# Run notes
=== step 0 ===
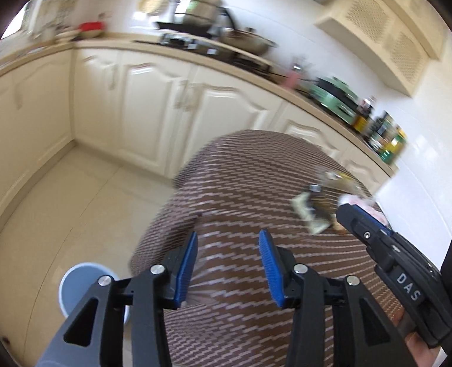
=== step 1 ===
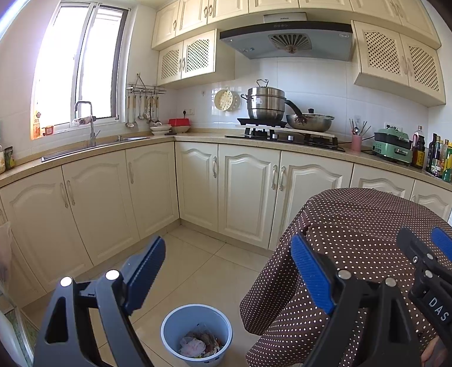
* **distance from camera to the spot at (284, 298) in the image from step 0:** 6 cm
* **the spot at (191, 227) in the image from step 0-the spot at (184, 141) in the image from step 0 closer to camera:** the spot at (191, 227) in the image from step 0
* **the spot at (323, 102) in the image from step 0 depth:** 79 cm
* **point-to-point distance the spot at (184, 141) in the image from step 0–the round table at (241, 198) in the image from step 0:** 74 cm
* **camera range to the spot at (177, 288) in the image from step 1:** 92 cm
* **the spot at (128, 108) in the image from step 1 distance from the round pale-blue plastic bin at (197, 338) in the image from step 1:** 182 cm
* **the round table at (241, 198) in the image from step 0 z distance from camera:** 22 cm
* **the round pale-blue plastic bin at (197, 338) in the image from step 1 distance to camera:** 56 cm
